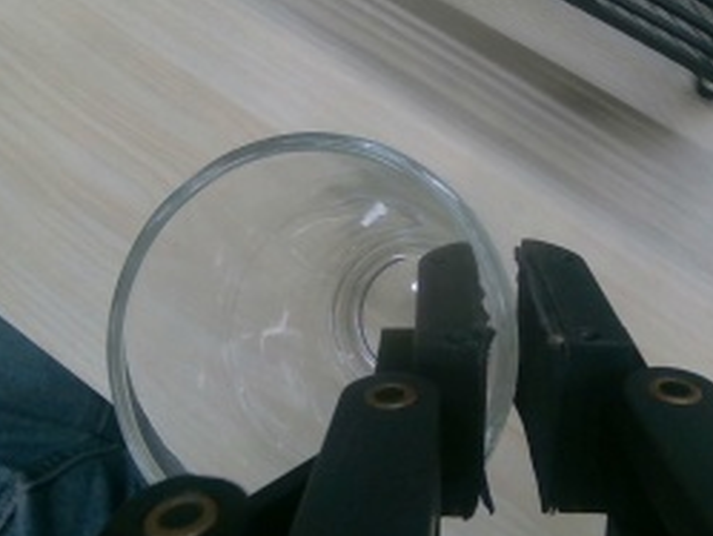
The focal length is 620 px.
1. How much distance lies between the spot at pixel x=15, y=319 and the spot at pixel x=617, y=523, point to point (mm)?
222 millimetres
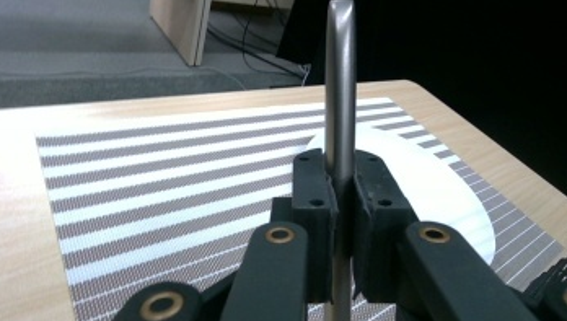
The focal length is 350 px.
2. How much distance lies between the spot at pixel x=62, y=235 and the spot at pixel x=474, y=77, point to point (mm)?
1277 millimetres
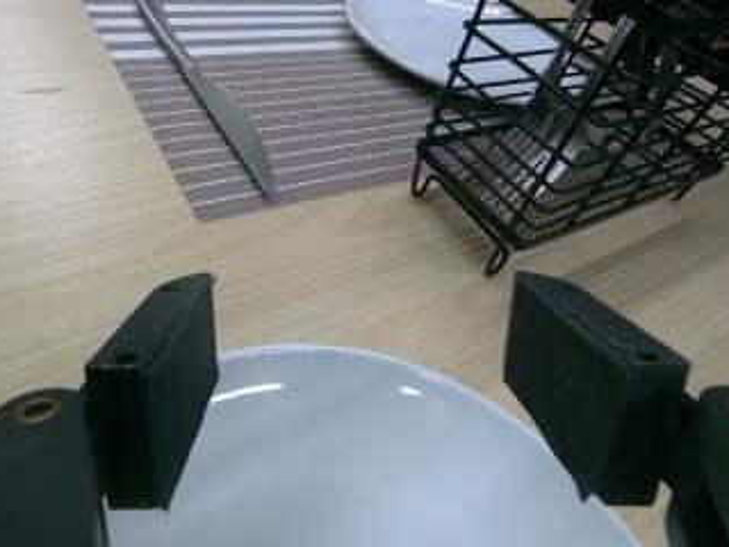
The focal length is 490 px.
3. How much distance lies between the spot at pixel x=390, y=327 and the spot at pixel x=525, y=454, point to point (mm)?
73 millimetres
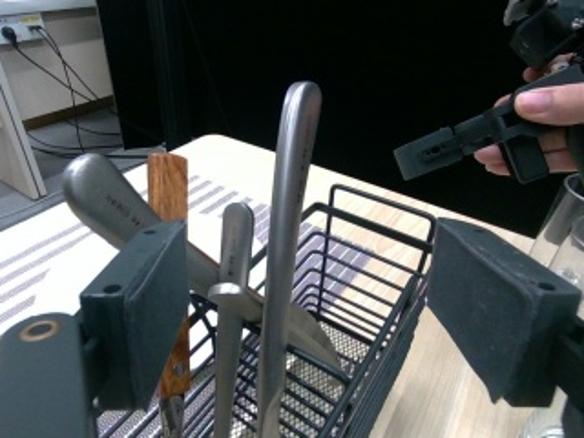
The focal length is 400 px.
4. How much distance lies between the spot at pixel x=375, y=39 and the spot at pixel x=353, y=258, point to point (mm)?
893 millimetres
